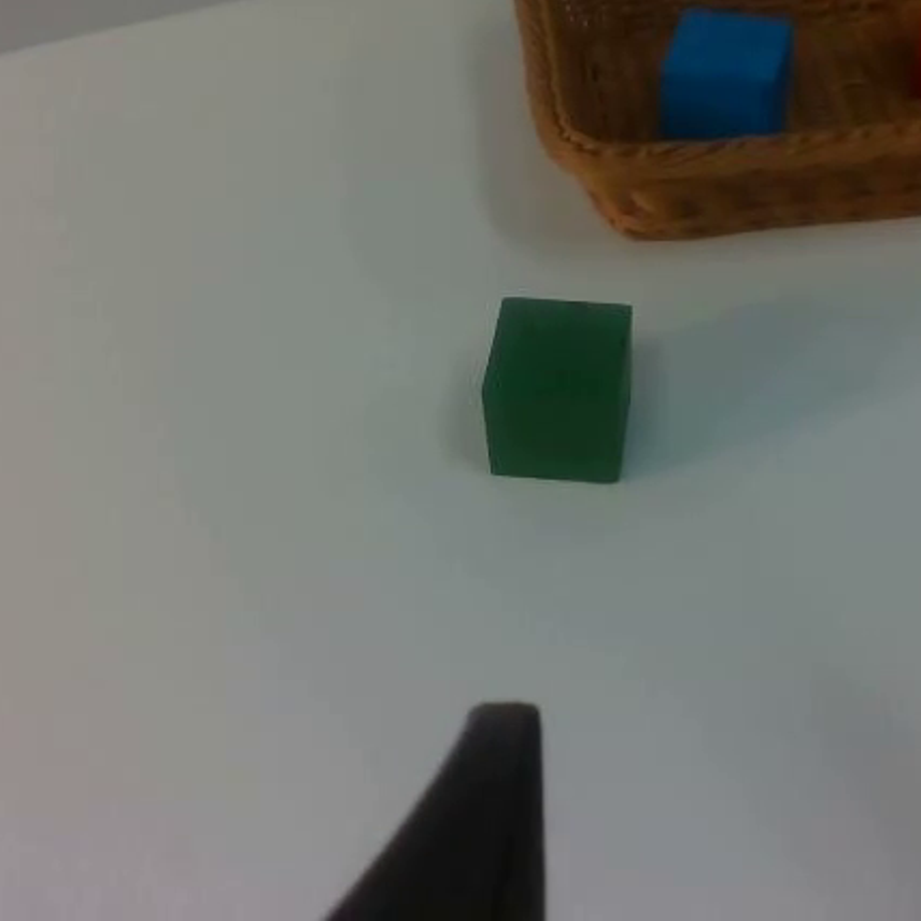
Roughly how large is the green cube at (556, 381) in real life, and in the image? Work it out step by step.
Physical size ≈ 6.7 cm
Edges: (550, 479), (562, 301)
Size in pixels = √((562 − 550)² + (479 − 301)²) = 178 px
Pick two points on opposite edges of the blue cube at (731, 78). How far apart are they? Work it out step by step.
Physical size ≈ 5.5 cm
Edges: (664, 72), (788, 84)
Size in pixels = √((788 − 664)² + (84 − 72)²) = 125 px
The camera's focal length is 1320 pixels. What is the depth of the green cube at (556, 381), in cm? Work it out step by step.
Distance from the camera = focal length × physical size ÷ size in pixels = 1320 × 6.7 ÷ 178 = 49.7 cm
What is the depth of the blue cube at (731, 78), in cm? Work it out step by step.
Distance from the camera = focal length × physical size ÷ size in pixels = 1320 × 5.5 ÷ 125 = 58.1 cm
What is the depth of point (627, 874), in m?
0.403
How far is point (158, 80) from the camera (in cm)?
67.8
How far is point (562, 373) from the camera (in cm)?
47.1
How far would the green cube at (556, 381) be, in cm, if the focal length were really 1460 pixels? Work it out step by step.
Distance from the camera = focal length × physical size ÷ size in pixels = 1460 × 6.7 ÷ 178 = 55.0 cm
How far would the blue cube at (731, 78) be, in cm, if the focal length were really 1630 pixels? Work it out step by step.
Distance from the camera = focal length × physical size ÷ size in pixels = 1630 × 5.5 ÷ 125 = 71.7 cm
